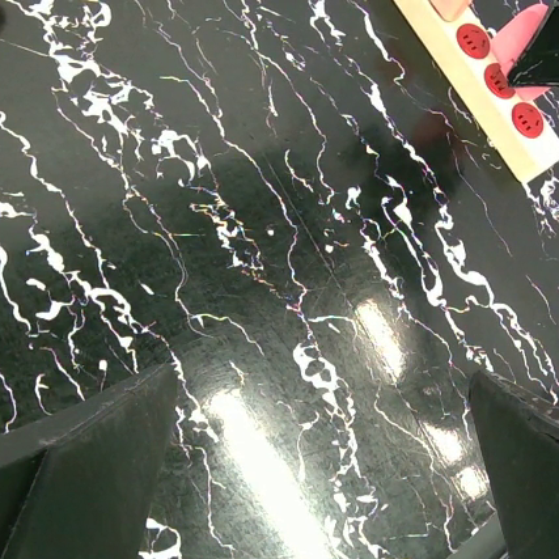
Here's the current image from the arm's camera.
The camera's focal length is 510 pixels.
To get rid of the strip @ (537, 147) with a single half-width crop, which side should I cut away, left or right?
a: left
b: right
b
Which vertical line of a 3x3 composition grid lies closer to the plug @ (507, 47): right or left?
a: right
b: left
a
